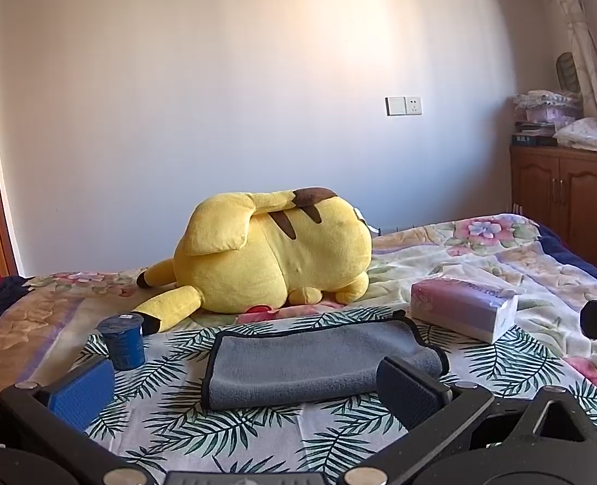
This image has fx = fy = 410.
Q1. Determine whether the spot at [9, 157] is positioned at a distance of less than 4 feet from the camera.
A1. No.

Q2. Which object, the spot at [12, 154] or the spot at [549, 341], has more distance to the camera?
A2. The spot at [12, 154].

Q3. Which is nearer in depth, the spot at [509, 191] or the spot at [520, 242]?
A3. The spot at [520, 242].

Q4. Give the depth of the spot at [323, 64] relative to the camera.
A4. 5.5 feet.

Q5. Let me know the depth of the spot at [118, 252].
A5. 5.7 feet.

